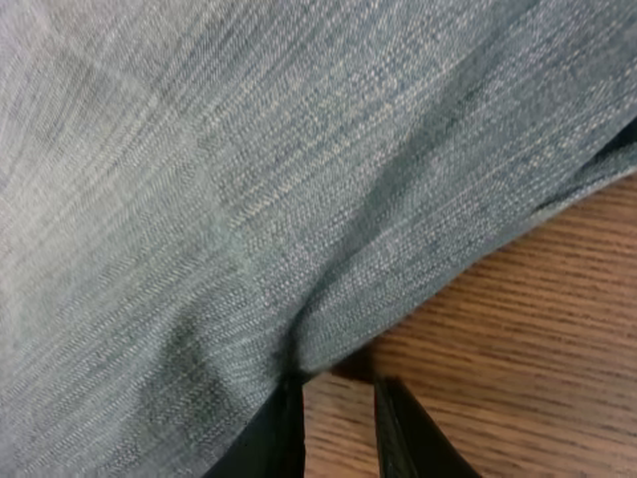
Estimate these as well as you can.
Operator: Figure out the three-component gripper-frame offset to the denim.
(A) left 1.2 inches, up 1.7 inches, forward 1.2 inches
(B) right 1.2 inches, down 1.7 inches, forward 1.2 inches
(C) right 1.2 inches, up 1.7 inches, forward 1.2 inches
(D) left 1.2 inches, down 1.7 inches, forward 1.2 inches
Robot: (A) left 1.2 inches, up 1.7 inches, forward 1.2 inches
